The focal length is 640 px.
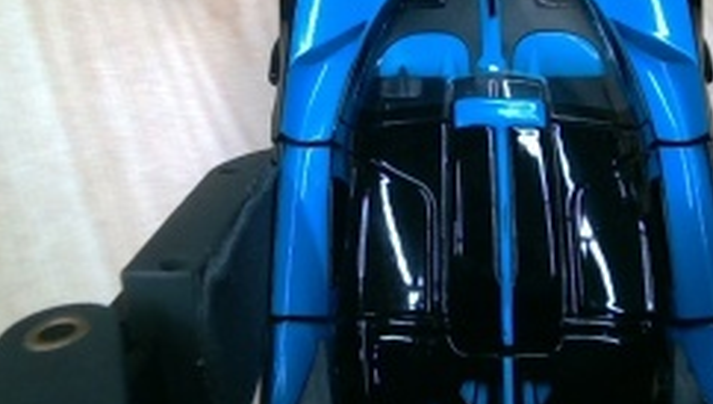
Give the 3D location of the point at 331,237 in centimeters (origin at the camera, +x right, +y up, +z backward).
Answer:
(-0.3, -0.4, -8.3)

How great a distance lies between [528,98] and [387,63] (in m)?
0.020

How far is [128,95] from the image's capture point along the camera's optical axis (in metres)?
0.136

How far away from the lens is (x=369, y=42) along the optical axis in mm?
87

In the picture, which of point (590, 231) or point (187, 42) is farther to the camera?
point (187, 42)

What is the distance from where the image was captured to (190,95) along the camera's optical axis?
0.134 metres

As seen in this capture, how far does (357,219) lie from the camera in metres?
0.081

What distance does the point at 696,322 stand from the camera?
0.075 metres

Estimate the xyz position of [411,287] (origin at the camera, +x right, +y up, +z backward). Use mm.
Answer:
(7, -10, -77)

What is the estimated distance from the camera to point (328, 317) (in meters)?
0.081

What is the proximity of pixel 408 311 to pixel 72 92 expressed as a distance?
0.095m

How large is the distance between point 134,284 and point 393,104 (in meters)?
0.038

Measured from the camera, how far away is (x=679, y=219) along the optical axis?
7.7cm

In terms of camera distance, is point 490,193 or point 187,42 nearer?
point 490,193

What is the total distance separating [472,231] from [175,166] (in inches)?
2.92

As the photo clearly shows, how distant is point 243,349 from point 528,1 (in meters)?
0.057

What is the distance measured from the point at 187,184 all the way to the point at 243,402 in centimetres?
6.3

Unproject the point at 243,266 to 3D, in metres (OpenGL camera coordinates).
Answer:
(-0.012, -0.007, -0.073)

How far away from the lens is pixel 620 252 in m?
0.075

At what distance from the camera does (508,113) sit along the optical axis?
7.8 centimetres

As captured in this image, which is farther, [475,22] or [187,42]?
[187,42]
